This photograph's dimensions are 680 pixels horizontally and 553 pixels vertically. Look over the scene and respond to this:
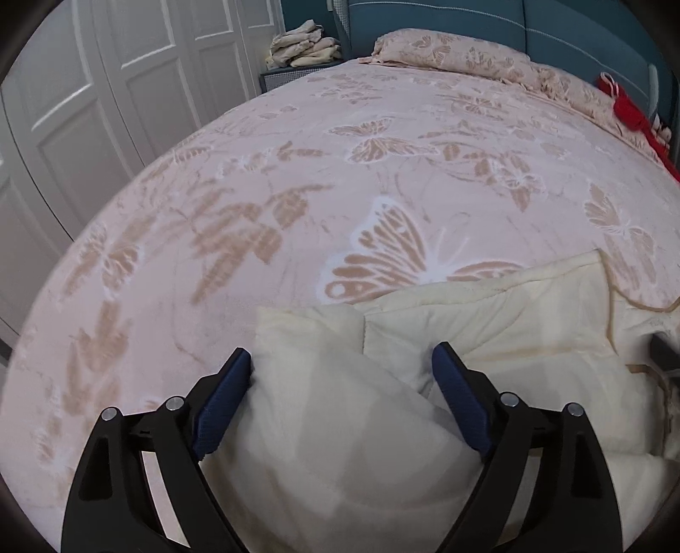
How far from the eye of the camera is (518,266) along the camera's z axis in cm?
13.7

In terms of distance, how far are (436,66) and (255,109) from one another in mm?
711

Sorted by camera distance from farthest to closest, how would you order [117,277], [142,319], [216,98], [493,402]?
1. [216,98]
2. [117,277]
3. [142,319]
4. [493,402]

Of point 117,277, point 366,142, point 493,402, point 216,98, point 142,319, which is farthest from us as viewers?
point 216,98

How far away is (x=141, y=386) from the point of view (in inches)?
4.15

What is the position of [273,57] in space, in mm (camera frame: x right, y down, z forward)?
(-382, -1250, 1074)

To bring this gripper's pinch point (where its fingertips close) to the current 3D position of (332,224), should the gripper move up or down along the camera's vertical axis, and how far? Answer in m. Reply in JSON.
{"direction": "up", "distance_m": 0.069}

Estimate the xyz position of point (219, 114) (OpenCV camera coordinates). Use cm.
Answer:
(-59.0, -79.6, 101.0)

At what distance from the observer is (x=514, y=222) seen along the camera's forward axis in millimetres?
162

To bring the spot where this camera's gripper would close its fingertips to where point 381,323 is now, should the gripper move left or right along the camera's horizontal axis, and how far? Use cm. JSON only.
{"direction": "right", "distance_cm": 2.0}

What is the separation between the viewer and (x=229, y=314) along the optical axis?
13.3 cm

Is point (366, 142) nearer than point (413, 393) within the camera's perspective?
No

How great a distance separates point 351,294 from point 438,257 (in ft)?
0.187

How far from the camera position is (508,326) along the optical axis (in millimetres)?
111

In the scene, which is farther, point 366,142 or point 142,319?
point 366,142

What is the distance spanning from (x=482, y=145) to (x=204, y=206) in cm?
30.0

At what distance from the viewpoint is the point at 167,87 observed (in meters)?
0.678

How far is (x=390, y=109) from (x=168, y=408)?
0.414 meters

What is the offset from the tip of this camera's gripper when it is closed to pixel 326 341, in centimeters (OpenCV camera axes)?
(-0.5, -0.6, -2.0)

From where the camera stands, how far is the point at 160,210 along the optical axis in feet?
0.679

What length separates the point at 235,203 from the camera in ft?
0.645

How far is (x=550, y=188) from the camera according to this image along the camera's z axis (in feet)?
0.621

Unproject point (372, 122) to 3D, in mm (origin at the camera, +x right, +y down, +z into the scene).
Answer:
(42, -195, 290)

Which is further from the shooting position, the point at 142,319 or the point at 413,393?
the point at 142,319

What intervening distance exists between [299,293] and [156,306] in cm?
9.8

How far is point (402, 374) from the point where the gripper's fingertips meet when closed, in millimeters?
37

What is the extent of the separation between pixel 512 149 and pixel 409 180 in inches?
7.06
